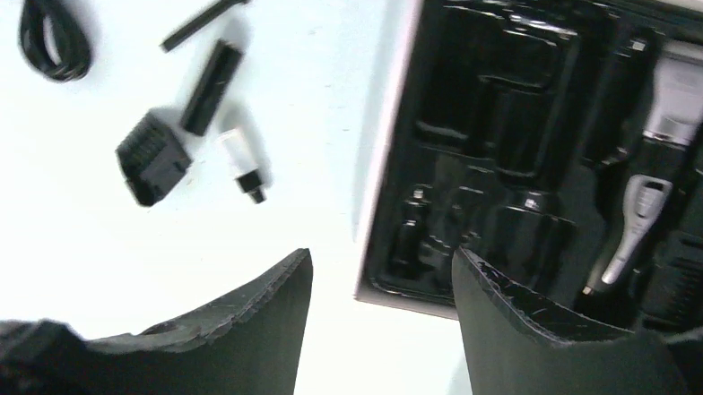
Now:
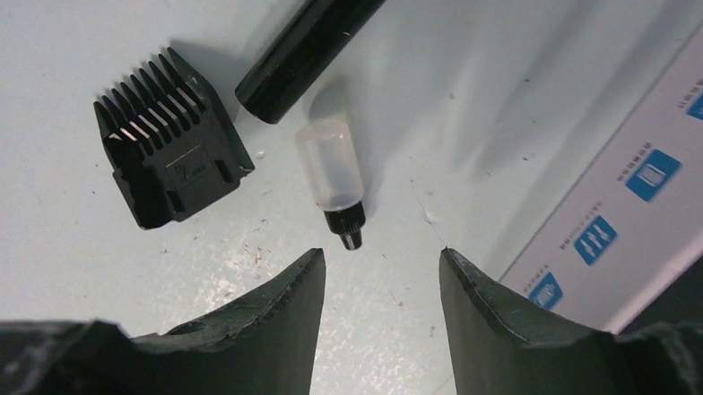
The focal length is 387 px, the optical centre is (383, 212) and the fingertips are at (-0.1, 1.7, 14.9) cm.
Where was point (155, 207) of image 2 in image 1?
[147, 195]
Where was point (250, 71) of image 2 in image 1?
[183, 112]
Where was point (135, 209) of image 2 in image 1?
[137, 196]
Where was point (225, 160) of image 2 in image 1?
[179, 161]
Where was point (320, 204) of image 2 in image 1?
[235, 178]
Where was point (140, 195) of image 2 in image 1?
[139, 189]
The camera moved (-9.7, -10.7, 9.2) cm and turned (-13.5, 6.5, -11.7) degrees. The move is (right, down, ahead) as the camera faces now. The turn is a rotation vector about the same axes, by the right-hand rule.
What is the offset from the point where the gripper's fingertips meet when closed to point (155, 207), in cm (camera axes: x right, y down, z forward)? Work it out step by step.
In image 1: (147, 195)
Lens distortion: small
With the camera's turn undone = (147, 195) rotated by (13.5, -6.5, 11.7) degrees = (86, 35)
Shift in y = 35 − 207 = -172 px
Pixels from centre = 35 − 212 = -177 px
Depth = (focal length × move down − pixels from centre × move ahead) / shift = (387 × (-10.7) − (-177) × 9.2) / (-172) = (-4140.9 − (-1628.4)) / (-172) = -2512.5 / (-172) = 14.6 cm
Right of the camera = (x − centre x) × depth / focal length = (155 − 383) × 14.6 / 387 = -8.6 cm
Down from the camera = (y − centre y) × depth / focal length = (207 − 212) × 14.6 / 387 = -0.2 cm
Offset = (right, down, depth) − fingertips = (-8.6, -0.2, 14.6) − (-0.1, 1.7, 14.9) = (-8.5, -1.9, -0.3) cm
If I closed now, would that point be between the fingertips? no
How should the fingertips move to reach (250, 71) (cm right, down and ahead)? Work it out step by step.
In image 1: (183, 112)
Lens distortion: small
With the camera's turn undone = (183, 112) rotated by (13.5, -6.5, 11.7) degrees = (136, -58)
Shift in y = -58 − 71 = -129 px
Pixels from centre = -58 − 212 = -270 px
Depth = (focal length × move down − pixels from centre × move ahead) / shift = (387 × (-10.7) − (-270) × 9.2) / (-129) = (-4140.9 − (-2484)) / (-129) = -1656.9 / (-129) = 12.8 cm
Right of the camera = (x − centre x) × depth / focal length = (250 − 383) × 12.8 / 387 = -4.4 cm
Down from the camera = (y − centre y) × depth / focal length = (71 − 212) × 12.8 / 387 = -4.7 cm
Offset = (right, down, depth) − fingertips = (-4.4, -4.7, 12.8) − (-0.1, 1.7, 14.9) = (-4.3, -6.4, -2.1) cm
If I closed now, would that point be between the fingertips? no
